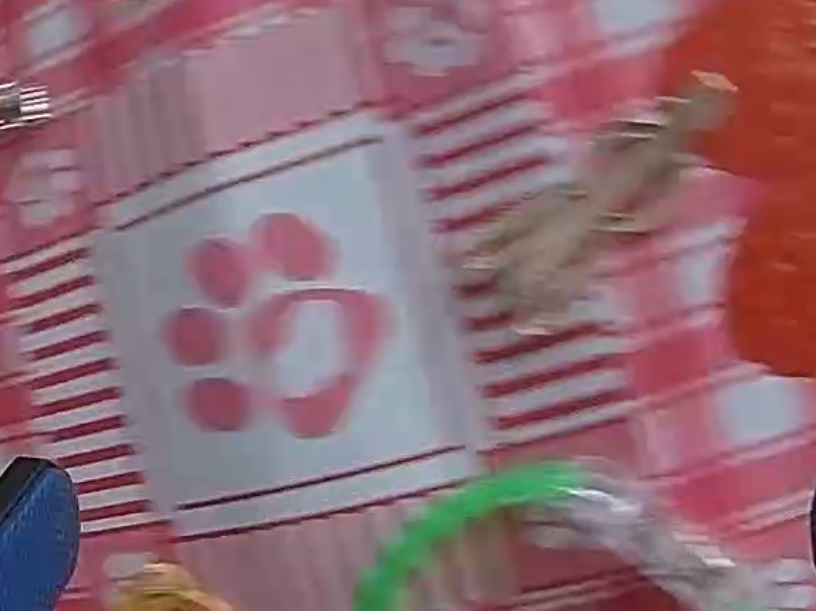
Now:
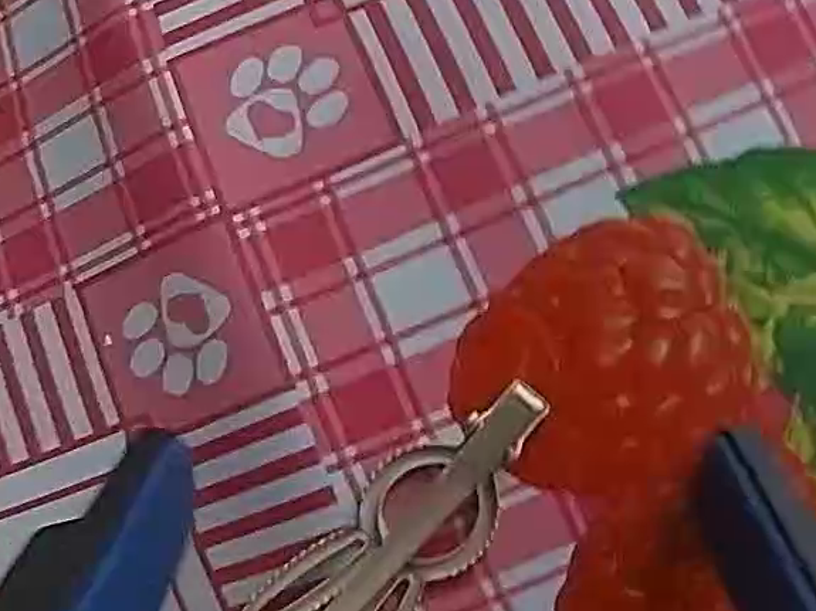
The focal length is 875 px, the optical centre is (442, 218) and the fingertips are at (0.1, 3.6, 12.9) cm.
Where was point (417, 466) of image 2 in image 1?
[624, 138]
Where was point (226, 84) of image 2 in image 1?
out of view
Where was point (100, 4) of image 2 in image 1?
out of view
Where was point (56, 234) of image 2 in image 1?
out of view
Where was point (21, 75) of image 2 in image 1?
out of view
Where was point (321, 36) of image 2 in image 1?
out of view
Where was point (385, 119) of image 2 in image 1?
out of view
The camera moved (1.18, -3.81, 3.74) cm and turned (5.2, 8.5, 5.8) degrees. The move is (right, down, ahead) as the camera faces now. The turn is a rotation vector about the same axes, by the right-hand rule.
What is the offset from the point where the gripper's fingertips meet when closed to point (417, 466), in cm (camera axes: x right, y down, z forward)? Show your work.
In image 1: (624, 138)
Lens distortion: small
With the camera's turn undone = (624, 138) rotated by (-5.2, -8.5, -5.8) degrees = (486, 207)
Disparity in y = 207 - 466 = -259 px
Pixels from centre = 207 - 218 = -11 px
Depth = (focal length * move down - pixels from centre * move ahead) / disparity = (875 * (-3.81) - (-11) * 3.74) / (-259) = (-3333.75 - (-41.14)) / (-259) = -3292.61 / (-259) = 12.7 cm
Right of the camera = (x - centre x) * depth / focal length = (417 - 442) * 12.7 / 875 = -0.4 cm
Down from the camera = (y - centre y) * depth / focal length = (466 - 218) * 12.7 / 875 = 3.6 cm
From the fingertips = (right, down, depth) - fingertips = (-0.4, 3.6, 12.7) - (0.1, 3.6, 12.9) = (-0.5, 0.0, -0.2) cm
Between the fingers? yes
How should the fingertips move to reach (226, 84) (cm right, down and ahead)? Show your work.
In image 1: out of view, so can't triangulate
Estimated depth ~ 13.8 cm
Right of the camera = (x - centre x) * depth / focal length = (226 - 442) * 13.8 / 875 = -3.4 cm
Down from the camera = (y - centre y) * depth / focal length = (84 - 218) * 13.8 / 875 = -2.1 cm
From the fingertips = (right, down, depth) - fingertips = (-3.4, -2.1, 13.8) - (0.1, 3.6, 12.9) = (-3.5, -5.7, 0.9) cm
Between the fingers? no
